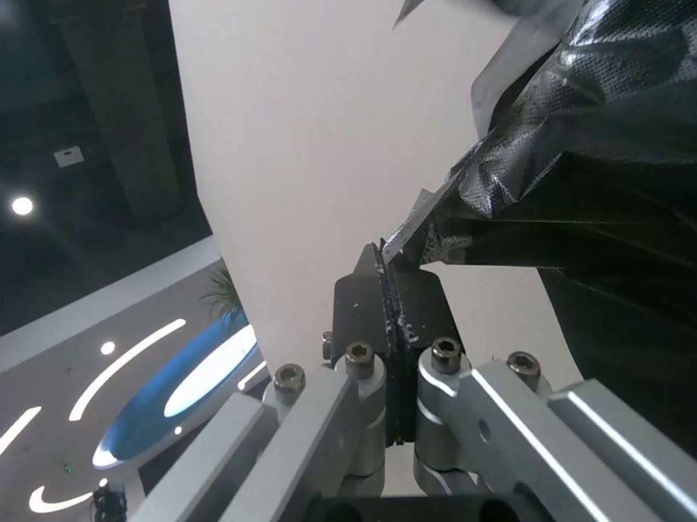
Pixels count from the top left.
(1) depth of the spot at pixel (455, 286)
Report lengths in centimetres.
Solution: About 48.7 cm.
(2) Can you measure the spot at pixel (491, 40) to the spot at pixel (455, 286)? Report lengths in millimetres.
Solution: Best guess: 242 mm.
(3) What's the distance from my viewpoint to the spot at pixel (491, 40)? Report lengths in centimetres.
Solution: Roughly 32.8 cm from the viewpoint.
